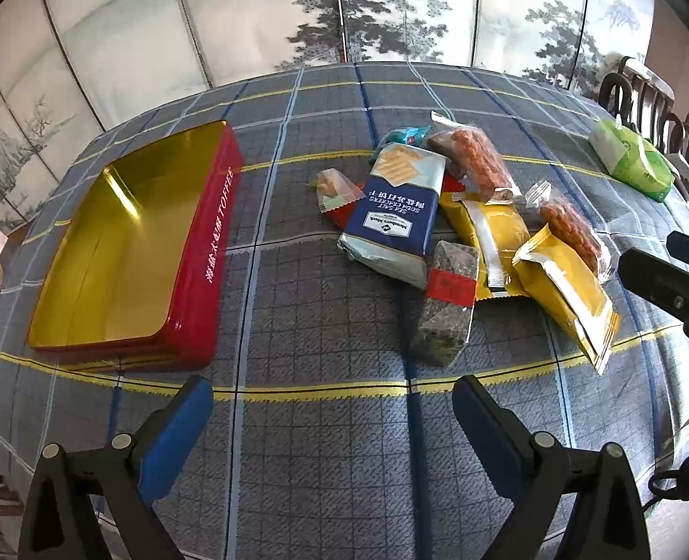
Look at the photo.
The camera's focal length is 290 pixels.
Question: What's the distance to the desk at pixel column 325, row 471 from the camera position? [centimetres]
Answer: 12.8 centimetres.

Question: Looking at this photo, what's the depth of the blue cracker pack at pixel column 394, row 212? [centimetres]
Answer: 18.7 centimetres.

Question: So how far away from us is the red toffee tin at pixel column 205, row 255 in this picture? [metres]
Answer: 0.174 metres.

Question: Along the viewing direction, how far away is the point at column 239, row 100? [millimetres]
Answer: 391 millimetres.

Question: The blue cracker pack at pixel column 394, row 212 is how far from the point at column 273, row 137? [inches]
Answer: 7.9 inches.

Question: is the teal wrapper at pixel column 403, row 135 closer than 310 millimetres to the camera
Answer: Yes.

